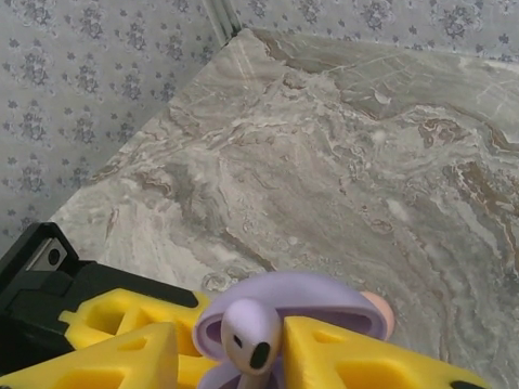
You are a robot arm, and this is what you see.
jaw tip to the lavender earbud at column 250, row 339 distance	1.0cm
